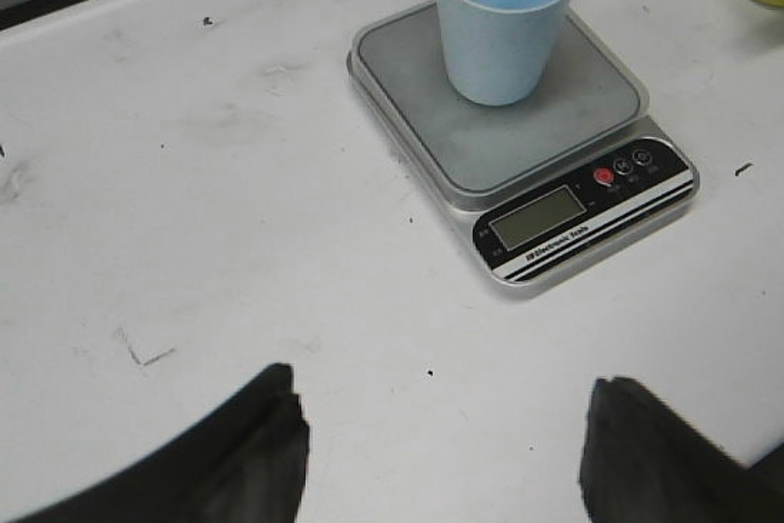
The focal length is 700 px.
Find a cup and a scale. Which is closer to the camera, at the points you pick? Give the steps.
Cup: at (500, 45), depth: about 36.1 cm
Scale: at (550, 180), depth: about 41.2 cm
Comparison: 36.1 < 41.2
Closer to the camera: cup
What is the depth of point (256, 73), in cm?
47.1
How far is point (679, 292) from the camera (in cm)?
40.3
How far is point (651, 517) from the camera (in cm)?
9.3
